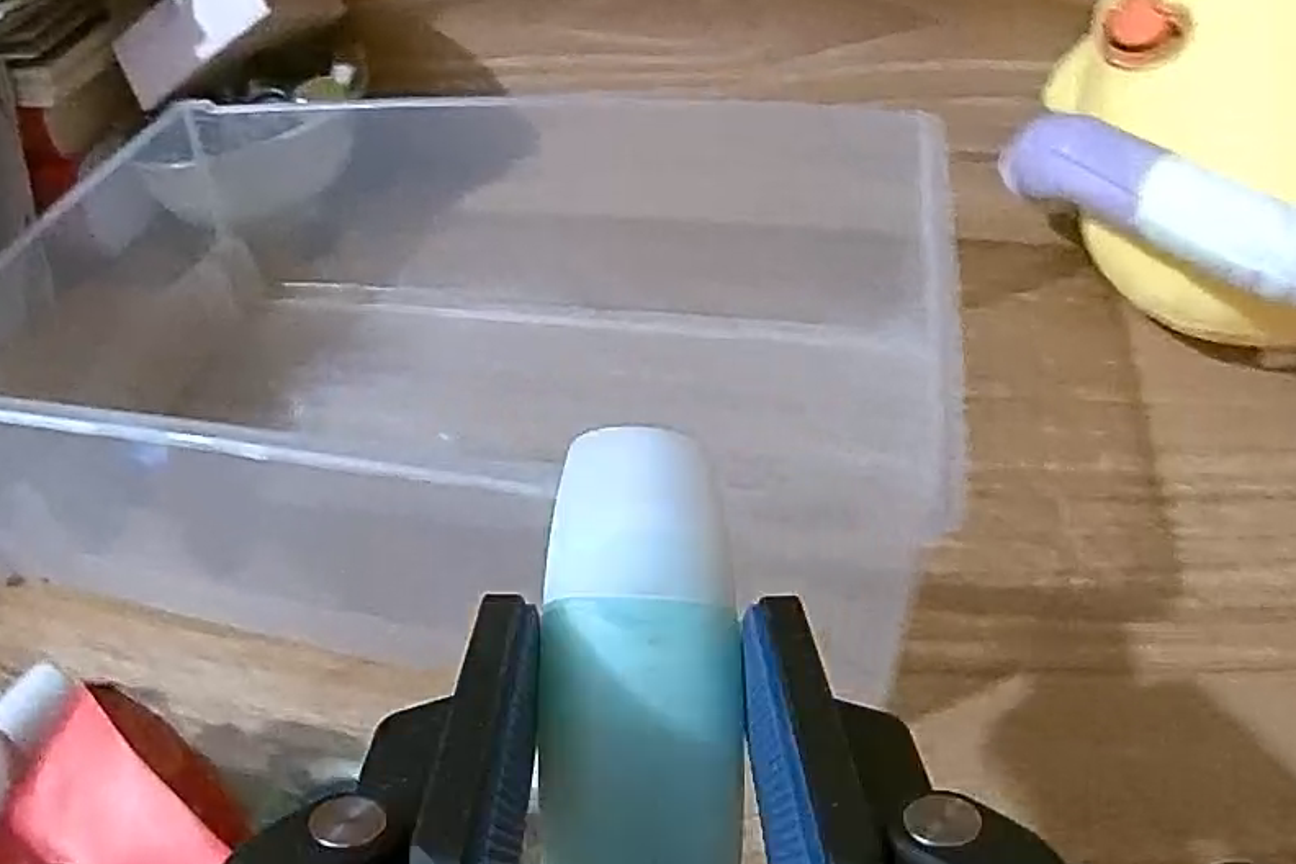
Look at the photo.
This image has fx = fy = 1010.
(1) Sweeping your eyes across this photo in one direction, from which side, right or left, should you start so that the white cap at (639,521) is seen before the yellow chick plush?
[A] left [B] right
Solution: A
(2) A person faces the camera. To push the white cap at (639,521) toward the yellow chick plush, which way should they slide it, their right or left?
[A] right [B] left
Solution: B
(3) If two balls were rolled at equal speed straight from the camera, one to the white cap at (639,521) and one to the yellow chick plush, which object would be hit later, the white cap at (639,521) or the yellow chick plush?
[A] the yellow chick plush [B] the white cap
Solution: A
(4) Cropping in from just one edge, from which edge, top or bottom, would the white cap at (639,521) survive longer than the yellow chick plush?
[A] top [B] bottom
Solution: A
